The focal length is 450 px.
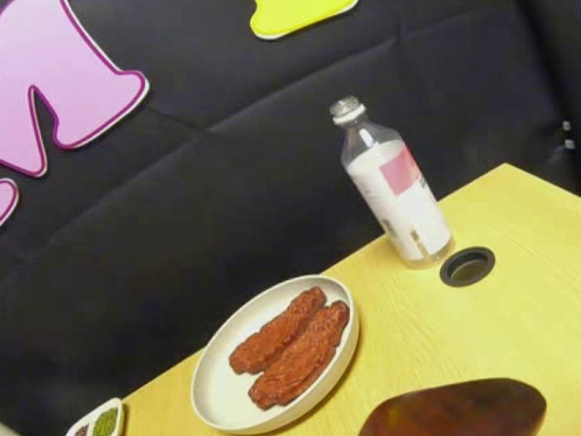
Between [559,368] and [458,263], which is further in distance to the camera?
[458,263]

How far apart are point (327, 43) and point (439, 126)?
227mm

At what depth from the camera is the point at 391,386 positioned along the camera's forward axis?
31.5 centimetres

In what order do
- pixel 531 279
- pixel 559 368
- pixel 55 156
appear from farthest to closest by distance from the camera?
pixel 55 156, pixel 531 279, pixel 559 368

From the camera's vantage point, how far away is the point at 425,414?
0.204 feet

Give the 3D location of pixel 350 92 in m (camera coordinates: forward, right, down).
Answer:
(0.613, 0.079, -0.208)

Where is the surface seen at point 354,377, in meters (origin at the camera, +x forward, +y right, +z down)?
(0.350, 0.052, 0.153)

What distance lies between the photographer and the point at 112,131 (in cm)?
56.8

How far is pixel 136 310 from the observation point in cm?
63.8

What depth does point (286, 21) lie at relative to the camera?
573mm

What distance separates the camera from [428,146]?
2.156ft

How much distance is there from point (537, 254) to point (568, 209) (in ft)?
0.25

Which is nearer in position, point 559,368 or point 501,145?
point 559,368

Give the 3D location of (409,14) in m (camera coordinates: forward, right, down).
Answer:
(0.596, 0.159, -0.362)

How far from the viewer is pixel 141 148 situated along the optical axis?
22.92 inches

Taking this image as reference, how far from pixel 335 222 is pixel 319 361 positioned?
313 mm

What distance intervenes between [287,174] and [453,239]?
0.897 feet

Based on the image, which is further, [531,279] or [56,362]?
[56,362]

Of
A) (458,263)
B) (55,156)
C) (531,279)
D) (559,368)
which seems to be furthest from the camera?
(55,156)

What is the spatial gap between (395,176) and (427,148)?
0.30 meters

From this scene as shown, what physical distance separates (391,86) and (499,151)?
0.745 ft

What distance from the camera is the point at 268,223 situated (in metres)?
0.64

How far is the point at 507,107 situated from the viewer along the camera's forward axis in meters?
0.66
